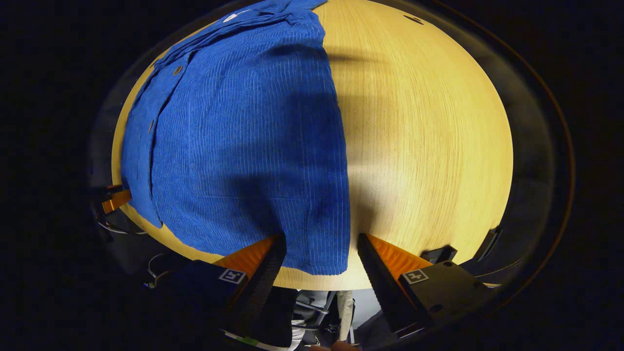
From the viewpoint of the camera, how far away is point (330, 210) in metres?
0.117

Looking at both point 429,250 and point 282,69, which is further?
point 429,250

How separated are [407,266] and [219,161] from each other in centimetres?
17.5

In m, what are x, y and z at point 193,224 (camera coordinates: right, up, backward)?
(-0.136, -0.058, -0.132)

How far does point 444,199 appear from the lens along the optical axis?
12.0 cm

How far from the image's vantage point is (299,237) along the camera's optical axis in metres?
0.124

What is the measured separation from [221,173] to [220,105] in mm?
74

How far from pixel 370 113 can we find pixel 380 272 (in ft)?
0.450

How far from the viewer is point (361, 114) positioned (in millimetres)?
116

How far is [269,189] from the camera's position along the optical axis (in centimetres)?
12.1

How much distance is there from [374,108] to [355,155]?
0.170 feet

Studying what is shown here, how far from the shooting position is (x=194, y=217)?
0.130m

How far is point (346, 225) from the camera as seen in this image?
0.382ft

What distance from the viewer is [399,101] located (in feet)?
0.363

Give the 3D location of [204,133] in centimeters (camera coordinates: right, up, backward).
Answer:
(-10.3, 5.0, -11.6)

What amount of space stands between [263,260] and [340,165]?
0.313ft

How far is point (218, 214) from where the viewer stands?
12.7 centimetres

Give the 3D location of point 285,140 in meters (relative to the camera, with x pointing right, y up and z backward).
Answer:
(-0.021, 0.034, -0.115)
